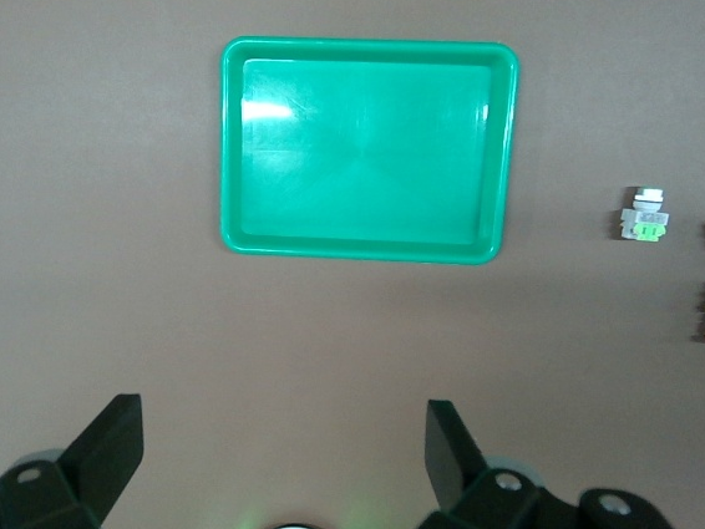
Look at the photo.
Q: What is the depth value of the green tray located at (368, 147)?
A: 58cm.
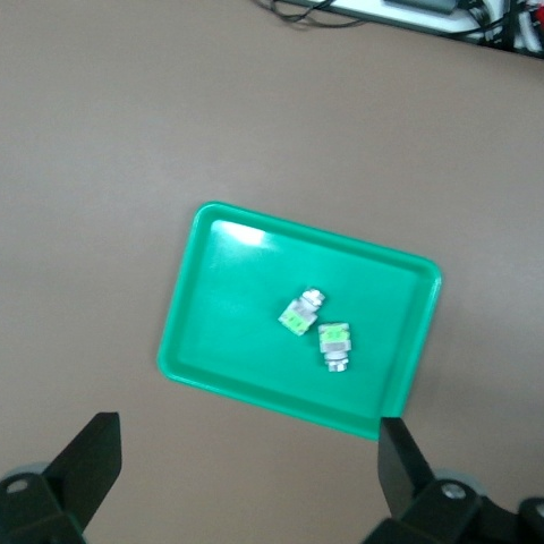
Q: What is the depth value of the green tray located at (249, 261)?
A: 61cm.
